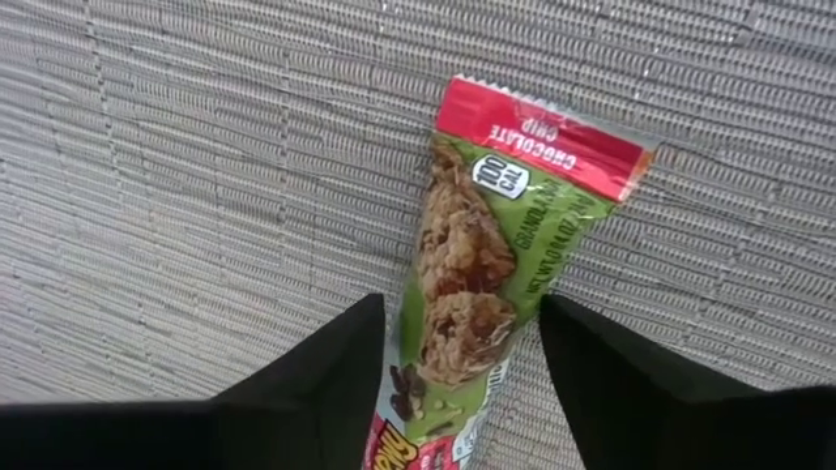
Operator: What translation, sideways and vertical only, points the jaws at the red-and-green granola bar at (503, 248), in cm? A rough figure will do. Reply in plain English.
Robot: Adjust 1 cm to the right and 2 cm up.
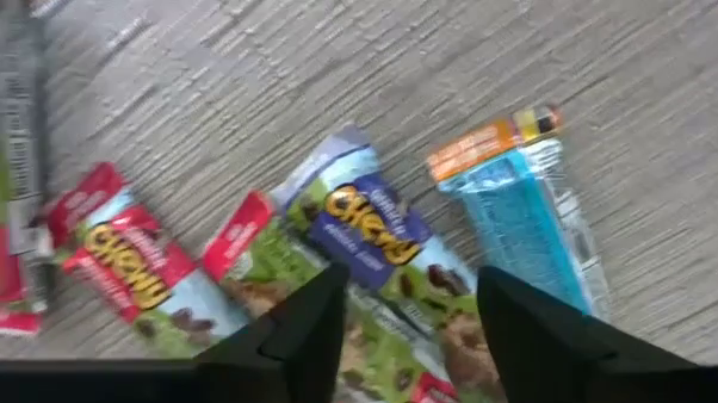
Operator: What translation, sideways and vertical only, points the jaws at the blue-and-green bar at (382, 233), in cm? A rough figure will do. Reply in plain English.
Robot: Adjust 1 cm to the left and 1 cm up.
